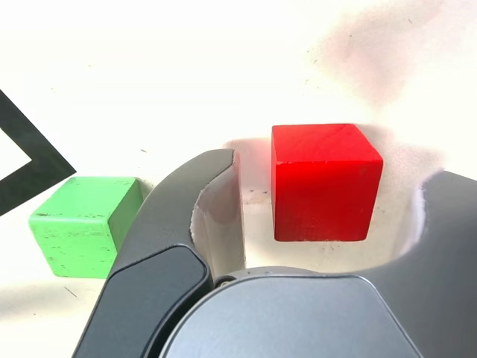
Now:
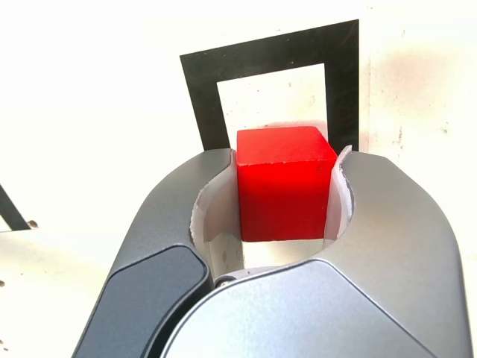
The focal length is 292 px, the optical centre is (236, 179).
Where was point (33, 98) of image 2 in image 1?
out of view
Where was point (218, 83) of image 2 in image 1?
out of view
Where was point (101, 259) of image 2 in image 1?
out of view
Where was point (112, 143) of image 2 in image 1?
out of view
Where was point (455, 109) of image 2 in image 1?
[76, 36]
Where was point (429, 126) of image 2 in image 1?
[70, 67]
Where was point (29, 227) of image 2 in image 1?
out of view
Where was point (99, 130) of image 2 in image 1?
out of view
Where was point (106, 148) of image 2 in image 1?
out of view
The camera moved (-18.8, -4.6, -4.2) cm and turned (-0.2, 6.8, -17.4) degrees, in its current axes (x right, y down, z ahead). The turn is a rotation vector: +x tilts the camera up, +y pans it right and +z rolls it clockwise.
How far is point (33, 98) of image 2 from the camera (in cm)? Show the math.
In image 1: out of view, so can't triangulate
Estimated depth ≈ 18.9 cm
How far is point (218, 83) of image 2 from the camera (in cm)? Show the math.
In image 1: out of view, so can't triangulate
Estimated depth ≈ 17.1 cm
